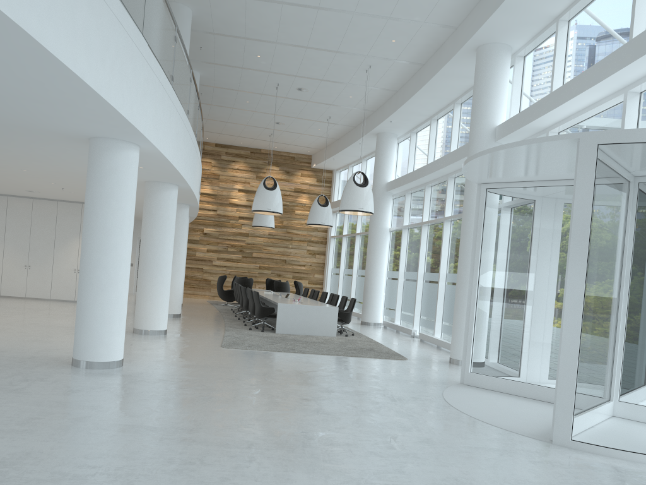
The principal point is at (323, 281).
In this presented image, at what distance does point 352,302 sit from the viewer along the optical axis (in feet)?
46.9

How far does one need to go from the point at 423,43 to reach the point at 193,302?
43.8 feet

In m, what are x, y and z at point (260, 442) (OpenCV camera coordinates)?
(-0.55, 1.43, 4.97)

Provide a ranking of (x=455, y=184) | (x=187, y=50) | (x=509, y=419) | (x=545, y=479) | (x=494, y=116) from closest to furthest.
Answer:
(x=545, y=479)
(x=509, y=419)
(x=494, y=116)
(x=187, y=50)
(x=455, y=184)

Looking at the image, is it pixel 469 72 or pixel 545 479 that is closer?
pixel 545 479

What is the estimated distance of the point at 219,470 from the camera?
166 inches

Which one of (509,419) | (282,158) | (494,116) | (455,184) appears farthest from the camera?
(282,158)

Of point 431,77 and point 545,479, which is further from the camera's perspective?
point 431,77

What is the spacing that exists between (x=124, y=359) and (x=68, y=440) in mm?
3911

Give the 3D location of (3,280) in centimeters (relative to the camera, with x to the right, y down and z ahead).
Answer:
(-964, -4, 1688)

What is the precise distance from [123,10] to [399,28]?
23.2 ft

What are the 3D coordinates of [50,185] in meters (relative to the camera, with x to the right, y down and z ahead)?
(-6.56, -2.31, 13.49)

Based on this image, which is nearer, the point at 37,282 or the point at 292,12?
the point at 292,12

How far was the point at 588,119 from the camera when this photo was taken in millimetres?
8444

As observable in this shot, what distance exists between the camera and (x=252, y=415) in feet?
19.1

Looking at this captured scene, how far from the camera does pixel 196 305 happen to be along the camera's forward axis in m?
19.9

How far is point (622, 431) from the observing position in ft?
17.8

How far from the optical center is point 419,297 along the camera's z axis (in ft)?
51.4

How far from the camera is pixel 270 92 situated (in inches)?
647

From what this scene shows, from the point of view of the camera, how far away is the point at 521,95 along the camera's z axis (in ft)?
35.7

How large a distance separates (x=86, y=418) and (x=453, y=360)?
24.0ft

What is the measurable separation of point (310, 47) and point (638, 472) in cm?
1103

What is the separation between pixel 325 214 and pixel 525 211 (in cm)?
1055
